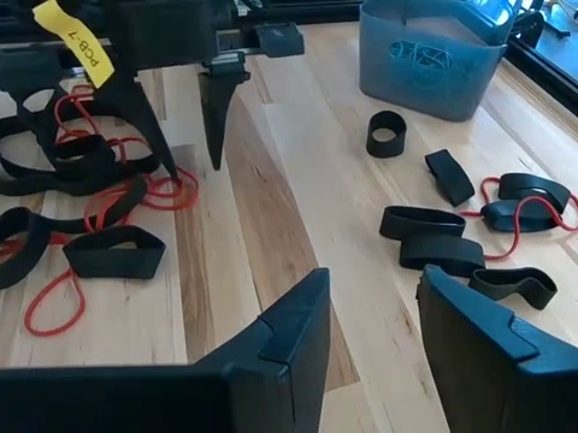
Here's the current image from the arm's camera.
Operator check: the yellow tag left or right of TCP? Use a full sentence.
Horizontally, the yellow tag is offset from the gripper to the left.
By how much should the gripper move forward to bring its tips level with the yellow tag? Roughly is fine. Use a full sentence.
The along-axis distance from the fingertips to the yellow tag works out to 139 millimetres.
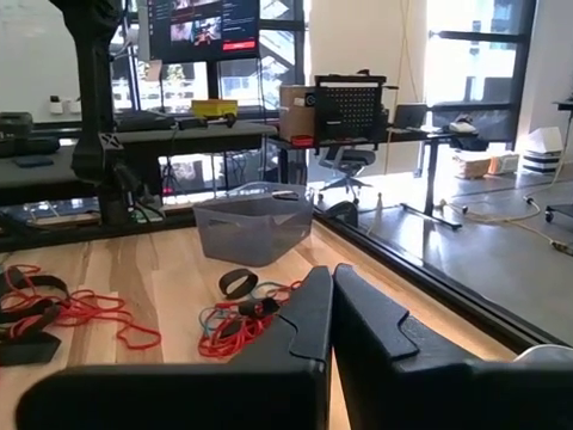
Operator check: the grey basket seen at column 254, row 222 left or right of TCP? Use a full sentence.
Horizontally, the grey basket is offset from the gripper to the left.
By how much should the gripper move forward to bring its tips level with the grey basket? Roughly is fine. Use a full sentence.
The along-axis distance from the fingertips to the grey basket works out to 414 millimetres.
